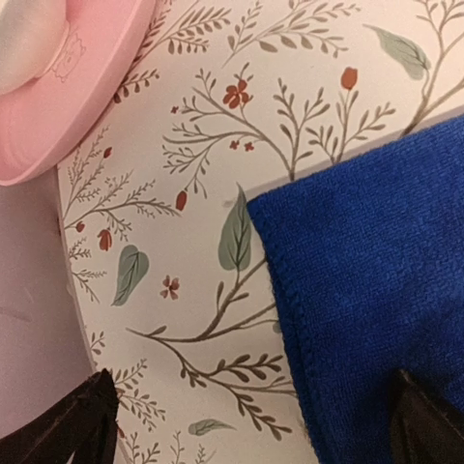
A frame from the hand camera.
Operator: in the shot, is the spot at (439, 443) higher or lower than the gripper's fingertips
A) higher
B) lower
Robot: B
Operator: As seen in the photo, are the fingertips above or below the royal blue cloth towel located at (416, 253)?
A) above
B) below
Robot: B
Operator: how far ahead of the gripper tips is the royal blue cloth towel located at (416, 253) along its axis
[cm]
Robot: 1.7 centimeters.
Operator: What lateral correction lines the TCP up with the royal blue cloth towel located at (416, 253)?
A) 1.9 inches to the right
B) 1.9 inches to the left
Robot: A
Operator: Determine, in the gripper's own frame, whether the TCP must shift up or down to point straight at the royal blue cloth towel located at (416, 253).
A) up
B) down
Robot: A
